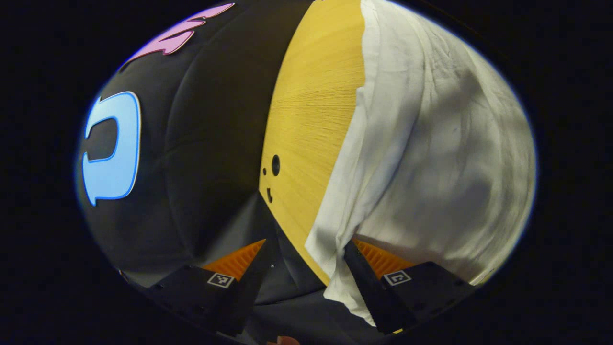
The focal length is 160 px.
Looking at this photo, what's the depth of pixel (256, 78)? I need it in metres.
0.340 metres.

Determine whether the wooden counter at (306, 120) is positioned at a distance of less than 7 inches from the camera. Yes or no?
No.

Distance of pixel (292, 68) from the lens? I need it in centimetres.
32.5 centimetres.

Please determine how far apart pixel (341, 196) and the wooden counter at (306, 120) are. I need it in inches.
6.7 inches.

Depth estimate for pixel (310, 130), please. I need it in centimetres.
25.0 centimetres.

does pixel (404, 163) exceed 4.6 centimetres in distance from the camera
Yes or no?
Yes.

